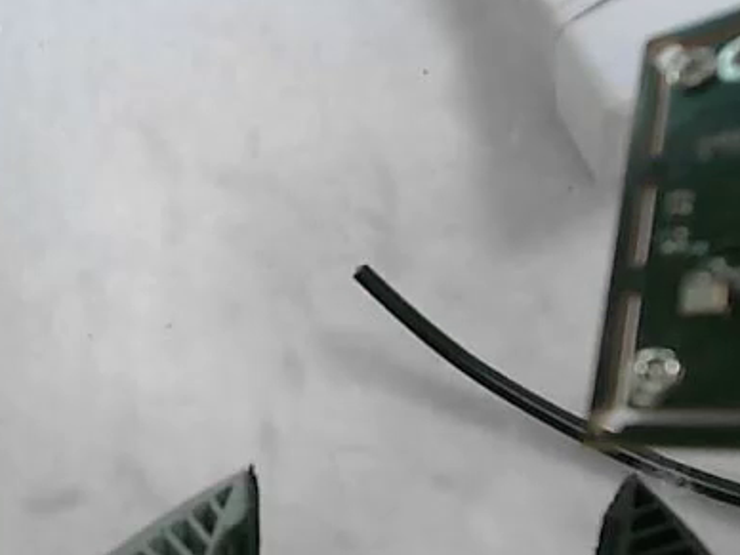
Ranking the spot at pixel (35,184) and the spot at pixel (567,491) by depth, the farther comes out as the spot at pixel (35,184).
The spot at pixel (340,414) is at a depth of 7 in.
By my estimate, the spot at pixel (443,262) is 7 in from the camera.
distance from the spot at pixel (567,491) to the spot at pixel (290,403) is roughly 2 in
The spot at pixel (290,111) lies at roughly 8 in from the camera.
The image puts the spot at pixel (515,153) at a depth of 7 in.
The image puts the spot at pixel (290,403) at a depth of 7 in.
